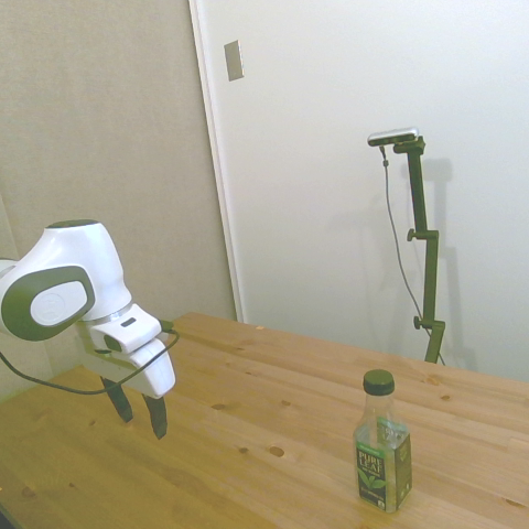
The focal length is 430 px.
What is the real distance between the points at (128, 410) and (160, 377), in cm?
17.7
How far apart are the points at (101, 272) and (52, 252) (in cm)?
6.7
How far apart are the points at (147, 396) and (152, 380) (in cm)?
6.1
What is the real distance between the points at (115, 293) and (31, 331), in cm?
12.1
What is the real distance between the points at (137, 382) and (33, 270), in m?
0.215
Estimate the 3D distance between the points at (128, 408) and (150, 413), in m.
0.096
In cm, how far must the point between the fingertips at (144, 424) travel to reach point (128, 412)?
4.2
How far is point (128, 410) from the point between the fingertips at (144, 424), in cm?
4.3
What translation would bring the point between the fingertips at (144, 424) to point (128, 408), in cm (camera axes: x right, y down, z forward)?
-3.3, -2.0, 2.2
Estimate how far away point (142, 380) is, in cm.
60.2
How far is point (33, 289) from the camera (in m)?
0.497
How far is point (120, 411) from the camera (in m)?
0.709
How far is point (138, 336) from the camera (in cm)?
57.6
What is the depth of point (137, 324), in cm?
59.4
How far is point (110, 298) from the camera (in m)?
0.591
